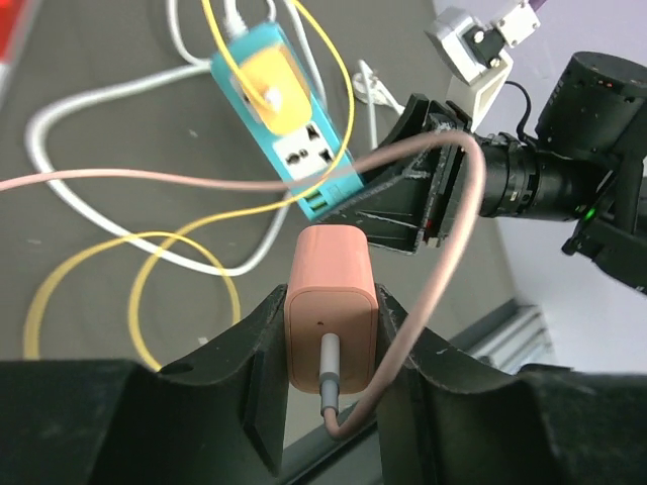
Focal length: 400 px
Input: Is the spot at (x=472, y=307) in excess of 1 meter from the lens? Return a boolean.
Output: false
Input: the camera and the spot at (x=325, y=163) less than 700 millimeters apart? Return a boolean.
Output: true
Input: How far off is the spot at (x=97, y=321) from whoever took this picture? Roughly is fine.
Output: Estimated at 29 centimeters.
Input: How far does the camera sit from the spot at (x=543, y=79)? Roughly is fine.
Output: The depth is 65 centimeters.
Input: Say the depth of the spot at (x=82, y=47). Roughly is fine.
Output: 31 centimeters.
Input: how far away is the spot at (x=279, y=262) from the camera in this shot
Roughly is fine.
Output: Close to 39 centimeters.
